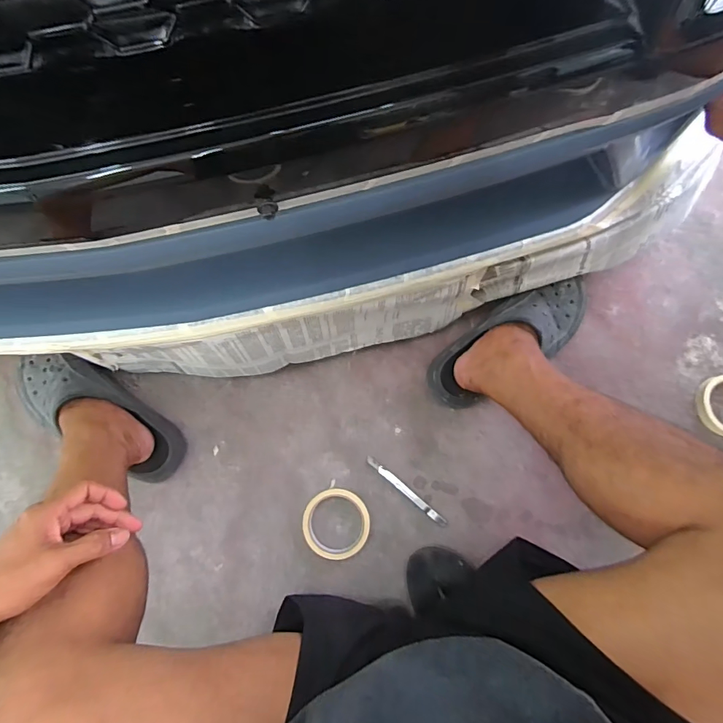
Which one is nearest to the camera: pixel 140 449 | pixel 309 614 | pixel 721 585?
pixel 721 585

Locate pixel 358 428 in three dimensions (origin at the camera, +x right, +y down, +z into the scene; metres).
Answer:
(-0.005, 0.105, 0.670)

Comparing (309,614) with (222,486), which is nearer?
(309,614)

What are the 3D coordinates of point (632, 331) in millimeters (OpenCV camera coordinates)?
(445, -49, 718)

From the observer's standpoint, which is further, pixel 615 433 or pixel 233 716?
pixel 615 433

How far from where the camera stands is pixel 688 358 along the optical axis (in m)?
0.711

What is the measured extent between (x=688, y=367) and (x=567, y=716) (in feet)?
2.027

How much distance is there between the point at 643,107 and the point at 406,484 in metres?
0.519

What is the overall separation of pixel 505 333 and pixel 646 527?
28.1 cm

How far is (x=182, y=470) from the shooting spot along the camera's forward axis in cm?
65.7

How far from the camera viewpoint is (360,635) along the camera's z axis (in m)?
0.492

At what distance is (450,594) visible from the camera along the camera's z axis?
1.922ft

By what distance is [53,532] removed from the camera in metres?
0.373

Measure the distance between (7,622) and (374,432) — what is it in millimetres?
461

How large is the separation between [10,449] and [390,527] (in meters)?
0.591

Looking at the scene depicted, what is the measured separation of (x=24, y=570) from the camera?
34.0 centimetres

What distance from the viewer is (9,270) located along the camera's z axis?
0.998 feet

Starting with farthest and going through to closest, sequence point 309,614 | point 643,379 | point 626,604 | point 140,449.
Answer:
point 643,379
point 140,449
point 309,614
point 626,604

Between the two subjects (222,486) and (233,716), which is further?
(222,486)

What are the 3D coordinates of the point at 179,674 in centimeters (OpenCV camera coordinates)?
(-15.8, 27.1, 36.9)

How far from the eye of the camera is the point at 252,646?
0.441 metres

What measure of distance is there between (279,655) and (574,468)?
1.205 feet

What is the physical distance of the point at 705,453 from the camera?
42.5cm
